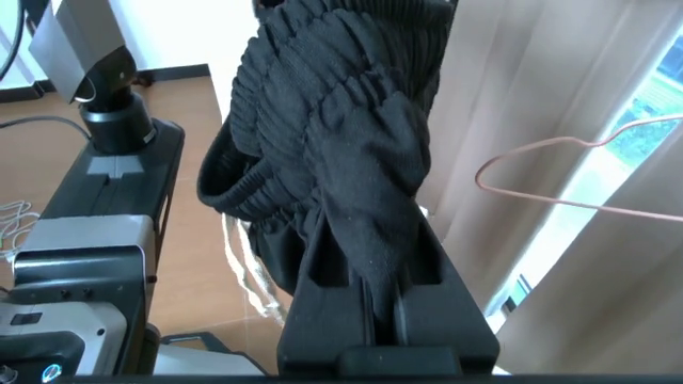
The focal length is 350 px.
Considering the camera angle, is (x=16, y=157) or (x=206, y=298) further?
(x=16, y=157)

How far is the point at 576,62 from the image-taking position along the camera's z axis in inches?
27.15

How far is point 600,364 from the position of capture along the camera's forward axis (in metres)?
0.727

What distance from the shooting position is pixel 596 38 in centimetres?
64.8

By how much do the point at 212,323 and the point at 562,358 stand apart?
1.046 meters

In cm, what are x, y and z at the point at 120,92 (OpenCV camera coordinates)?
(-29.4, -13.5, 45.9)

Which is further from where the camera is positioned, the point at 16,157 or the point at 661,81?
the point at 16,157

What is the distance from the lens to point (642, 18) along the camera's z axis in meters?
0.560

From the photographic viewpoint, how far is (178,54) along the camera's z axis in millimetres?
2196

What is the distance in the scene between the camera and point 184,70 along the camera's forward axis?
7.489ft

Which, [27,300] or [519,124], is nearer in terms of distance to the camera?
[27,300]

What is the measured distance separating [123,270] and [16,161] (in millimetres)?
2035

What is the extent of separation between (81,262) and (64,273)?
2.2cm

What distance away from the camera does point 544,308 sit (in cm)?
86.9

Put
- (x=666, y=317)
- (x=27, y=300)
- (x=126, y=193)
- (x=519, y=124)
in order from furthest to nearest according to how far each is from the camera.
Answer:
(x=519, y=124) > (x=666, y=317) > (x=126, y=193) > (x=27, y=300)

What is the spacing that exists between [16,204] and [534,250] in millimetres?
2161

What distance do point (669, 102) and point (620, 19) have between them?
18.9cm

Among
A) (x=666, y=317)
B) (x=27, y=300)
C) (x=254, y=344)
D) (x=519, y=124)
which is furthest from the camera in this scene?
(x=254, y=344)

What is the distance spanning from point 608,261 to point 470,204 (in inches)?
17.85

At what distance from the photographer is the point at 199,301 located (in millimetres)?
1212

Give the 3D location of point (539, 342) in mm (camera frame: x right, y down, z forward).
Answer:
(562, 422, 959)

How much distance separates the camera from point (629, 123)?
0.572m

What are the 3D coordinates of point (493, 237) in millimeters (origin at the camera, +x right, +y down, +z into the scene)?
(493, 142, 1101)
